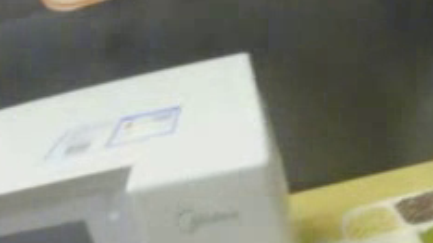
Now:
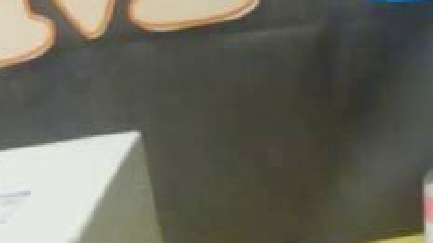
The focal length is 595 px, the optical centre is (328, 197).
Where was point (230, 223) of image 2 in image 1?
[326, 144]
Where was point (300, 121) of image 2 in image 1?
[382, 44]
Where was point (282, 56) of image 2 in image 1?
out of view
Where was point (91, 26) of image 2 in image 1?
out of view
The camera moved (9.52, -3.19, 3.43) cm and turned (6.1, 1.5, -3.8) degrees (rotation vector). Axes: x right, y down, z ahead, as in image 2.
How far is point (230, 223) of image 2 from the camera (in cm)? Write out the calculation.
Same point in image 1: (326, 144)
Lens distortion: too large to triangulate
Depth by eye ≈ 74.6 cm
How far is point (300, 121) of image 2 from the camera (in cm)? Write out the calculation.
Same point in image 1: (382, 44)
Lens distortion: too large to triangulate
Depth by eye ≈ 71.8 cm
